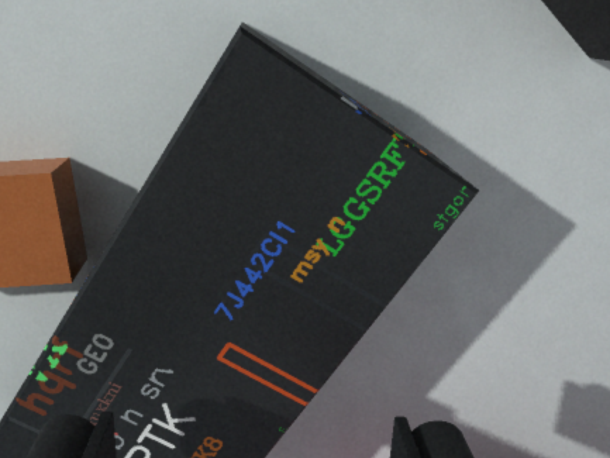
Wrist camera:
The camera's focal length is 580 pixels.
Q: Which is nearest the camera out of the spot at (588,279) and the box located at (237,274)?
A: the box located at (237,274)
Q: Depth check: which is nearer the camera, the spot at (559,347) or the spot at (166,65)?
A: the spot at (166,65)
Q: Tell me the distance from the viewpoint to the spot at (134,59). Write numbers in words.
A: twelve centimetres
